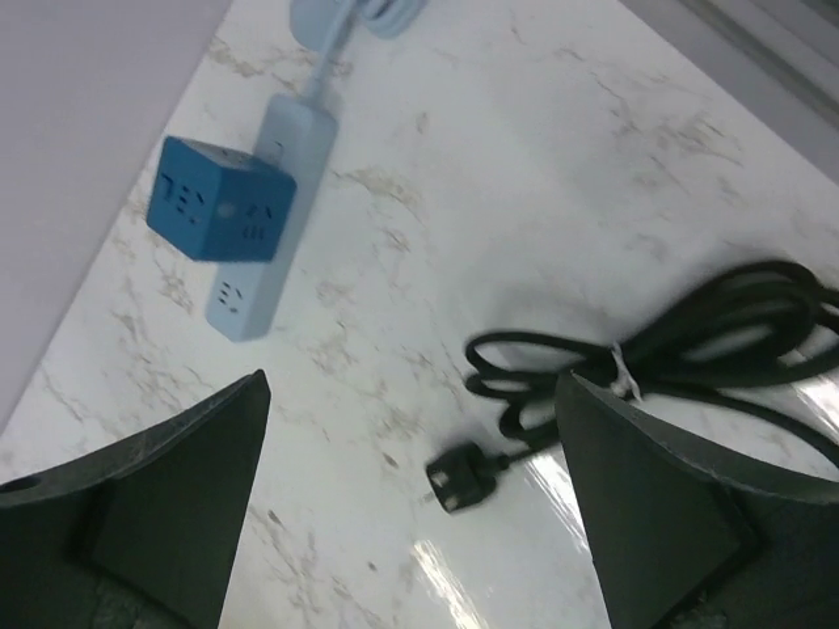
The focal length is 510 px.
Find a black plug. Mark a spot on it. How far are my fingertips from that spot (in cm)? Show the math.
Where the fingertips would meet: at (410, 387), depth ≈ 14.9 cm
Black plug: at (462, 477), depth ≈ 28.7 cm
Forward = object depth - fingertip depth = 28.7 - 14.9 = 13.8 cm
Right of the fingertips ≈ 2.7 cm
Down from the fingertips ≈ 7.0 cm
Total distance = √(forward² + right² + down²) = √(13.8² + 2.7² + 7.0²) = 15.7 cm
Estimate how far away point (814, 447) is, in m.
0.222
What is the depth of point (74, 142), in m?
0.405
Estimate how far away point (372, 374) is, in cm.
34.6
